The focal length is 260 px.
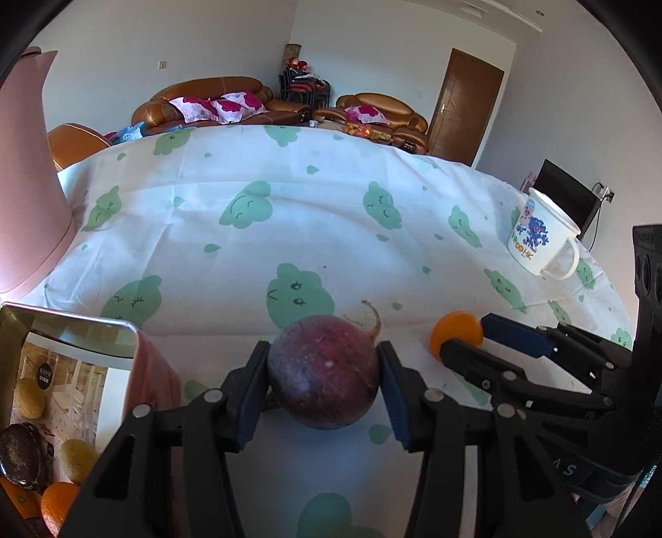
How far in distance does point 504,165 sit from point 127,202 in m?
3.666

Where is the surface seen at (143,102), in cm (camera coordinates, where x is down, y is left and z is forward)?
(-173.0, 172.2, 146.7)

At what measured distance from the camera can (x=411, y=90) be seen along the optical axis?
112.80 inches

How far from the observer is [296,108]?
2.664 metres

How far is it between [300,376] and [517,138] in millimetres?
3612

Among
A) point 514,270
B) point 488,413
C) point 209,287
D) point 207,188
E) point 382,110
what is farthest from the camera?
point 382,110

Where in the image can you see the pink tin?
(83,373)

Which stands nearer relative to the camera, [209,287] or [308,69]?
[209,287]

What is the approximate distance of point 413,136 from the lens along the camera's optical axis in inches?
105.28

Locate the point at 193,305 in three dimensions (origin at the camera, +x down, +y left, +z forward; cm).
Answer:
(1.4, 8.5, 14.8)

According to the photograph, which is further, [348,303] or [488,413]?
[348,303]

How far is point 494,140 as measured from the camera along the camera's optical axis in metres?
2.707

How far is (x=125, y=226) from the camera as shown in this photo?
0.185 metres

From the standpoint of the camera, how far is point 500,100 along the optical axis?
7.897 feet

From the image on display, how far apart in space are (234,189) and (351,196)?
0.126m

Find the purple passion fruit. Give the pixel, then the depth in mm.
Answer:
[324, 371], 86 mm

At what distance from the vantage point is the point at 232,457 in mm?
94

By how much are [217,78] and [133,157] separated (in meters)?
2.937

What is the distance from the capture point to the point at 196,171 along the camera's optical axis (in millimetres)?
224
